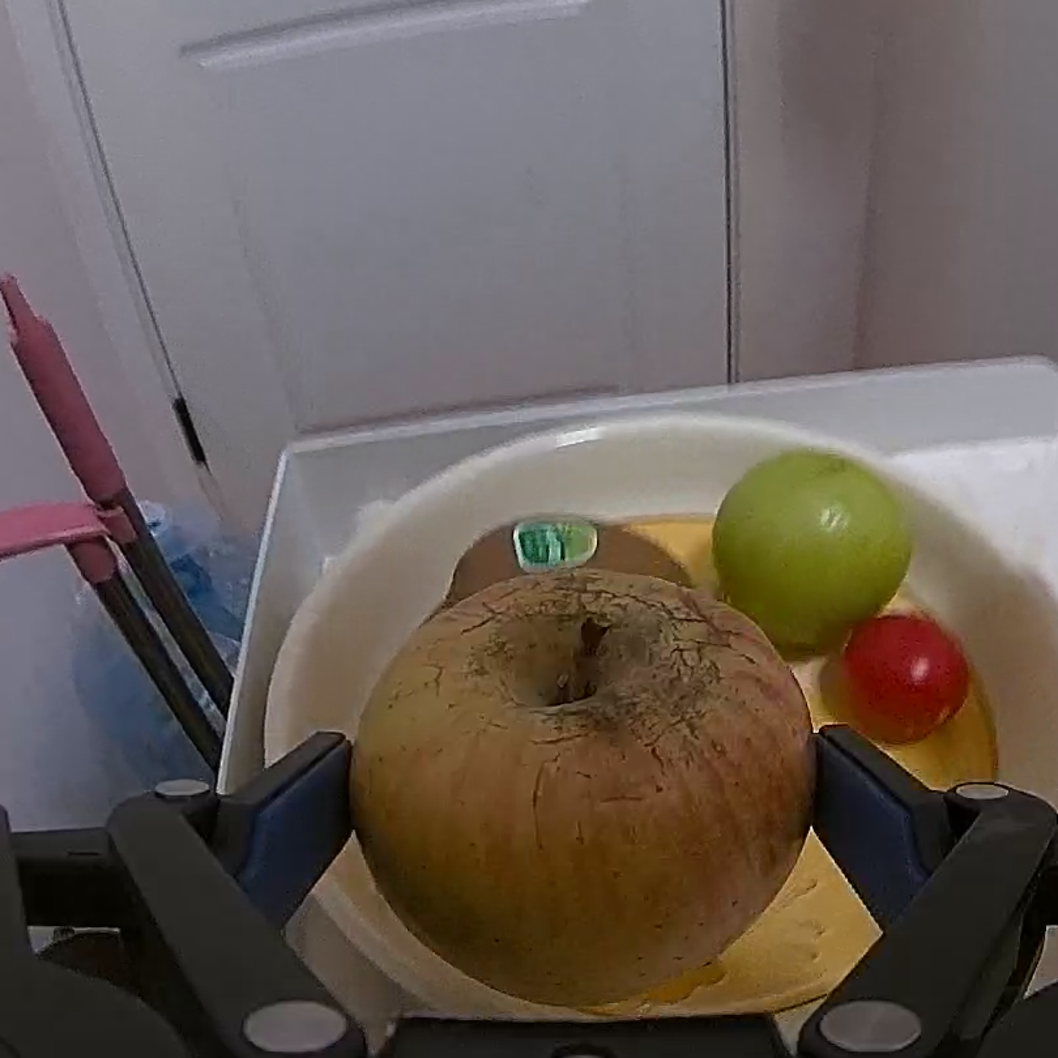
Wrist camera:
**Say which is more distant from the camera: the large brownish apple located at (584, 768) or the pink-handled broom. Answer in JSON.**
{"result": "pink-handled broom"}

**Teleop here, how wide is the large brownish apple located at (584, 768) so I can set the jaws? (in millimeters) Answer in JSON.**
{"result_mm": 64}

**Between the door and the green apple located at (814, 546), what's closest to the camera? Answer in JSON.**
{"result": "green apple"}

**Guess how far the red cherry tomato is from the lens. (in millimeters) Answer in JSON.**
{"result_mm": 225}

